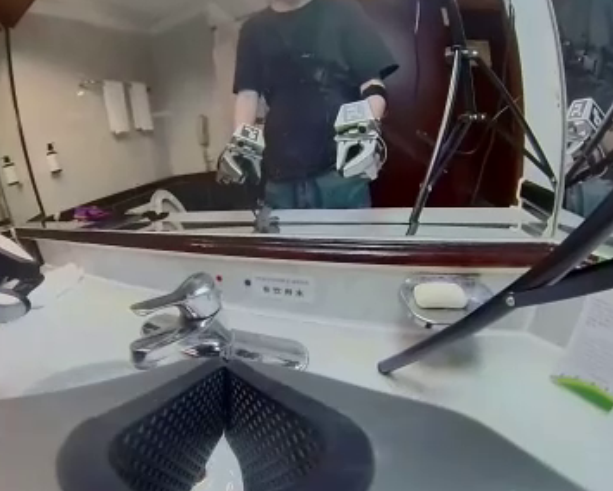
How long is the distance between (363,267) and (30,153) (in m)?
1.583

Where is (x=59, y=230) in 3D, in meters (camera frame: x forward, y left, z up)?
(0.504, 0.661, 0.028)

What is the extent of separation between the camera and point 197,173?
72.89 inches

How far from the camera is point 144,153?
155.0 cm

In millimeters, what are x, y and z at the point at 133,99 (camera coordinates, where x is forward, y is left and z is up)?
(1334, 1114, 998)

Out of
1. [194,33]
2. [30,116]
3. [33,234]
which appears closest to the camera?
[33,234]

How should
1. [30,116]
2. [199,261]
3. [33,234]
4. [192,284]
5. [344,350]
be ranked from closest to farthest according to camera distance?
[192,284], [344,350], [199,261], [33,234], [30,116]

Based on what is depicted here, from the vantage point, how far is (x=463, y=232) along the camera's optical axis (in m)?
0.628

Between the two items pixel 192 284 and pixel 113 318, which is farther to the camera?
pixel 113 318

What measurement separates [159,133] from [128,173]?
1.434 ft

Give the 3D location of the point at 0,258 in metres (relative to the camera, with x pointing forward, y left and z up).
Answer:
(0.139, 0.280, -0.020)

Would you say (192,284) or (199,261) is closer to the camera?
(192,284)

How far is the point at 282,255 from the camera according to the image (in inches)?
14.33

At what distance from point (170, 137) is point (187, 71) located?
52.9cm

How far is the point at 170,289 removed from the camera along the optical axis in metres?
0.454

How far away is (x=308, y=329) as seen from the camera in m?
0.381

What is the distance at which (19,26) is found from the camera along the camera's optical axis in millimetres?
538

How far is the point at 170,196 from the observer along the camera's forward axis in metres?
1.584

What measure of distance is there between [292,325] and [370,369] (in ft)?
0.418

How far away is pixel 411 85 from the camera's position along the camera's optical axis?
127.7cm

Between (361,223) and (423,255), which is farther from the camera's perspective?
(361,223)

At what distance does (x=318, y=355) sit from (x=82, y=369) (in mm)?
339

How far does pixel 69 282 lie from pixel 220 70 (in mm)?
1744
